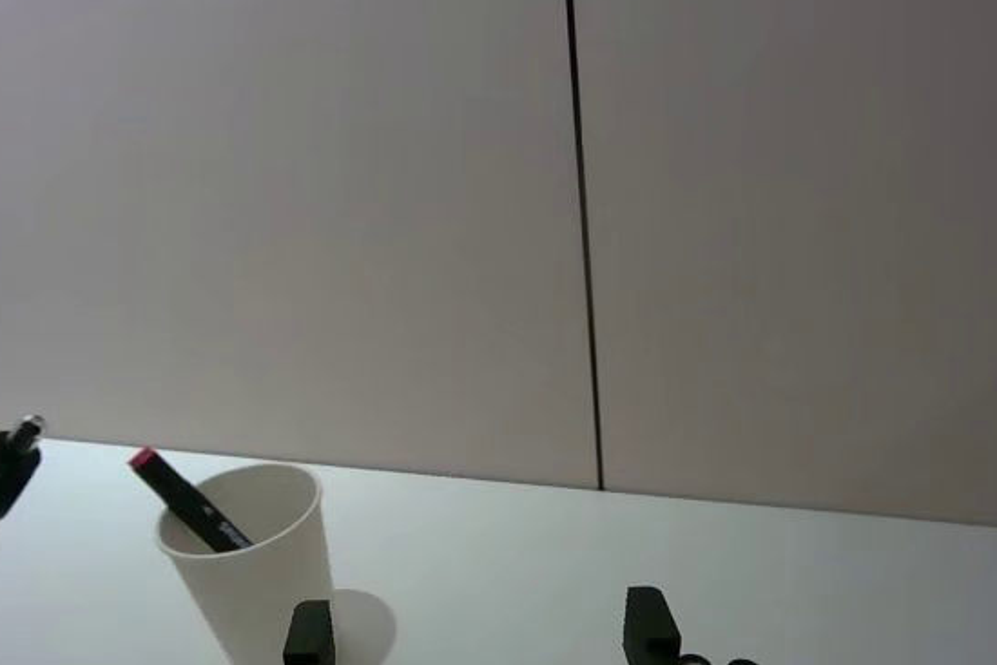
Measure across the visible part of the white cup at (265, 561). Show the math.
Real span ≈ 8.2 cm
Endpoints: (197, 604), (323, 526)
Span in the image = √((323 − 197)² + (604 − 526)²) = 148 px
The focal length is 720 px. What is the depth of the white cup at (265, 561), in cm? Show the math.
Depth = focal length × real span ÷ span in the image = 720 × 8.2 ÷ 148 = 39.9 cm
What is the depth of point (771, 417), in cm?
51.5
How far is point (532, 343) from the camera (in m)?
0.545
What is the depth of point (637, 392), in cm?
54.3
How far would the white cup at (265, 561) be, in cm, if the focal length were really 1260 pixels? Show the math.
Depth = focal length × real span ÷ span in the image = 1260 × 8.2 ÷ 148 = 69.8 cm
